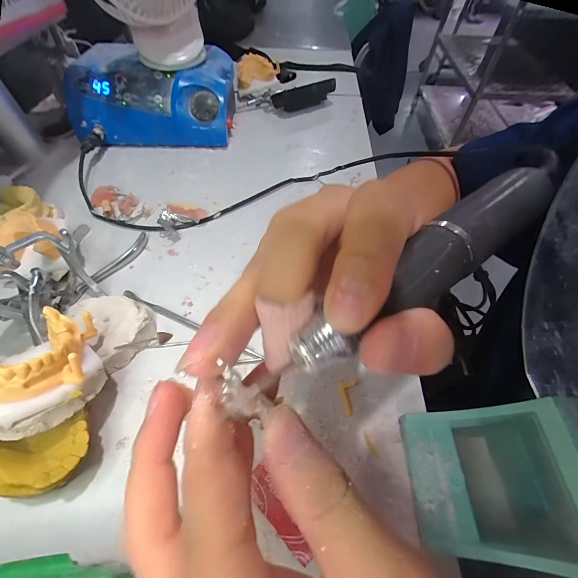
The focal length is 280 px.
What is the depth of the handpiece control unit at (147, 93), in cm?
43.8
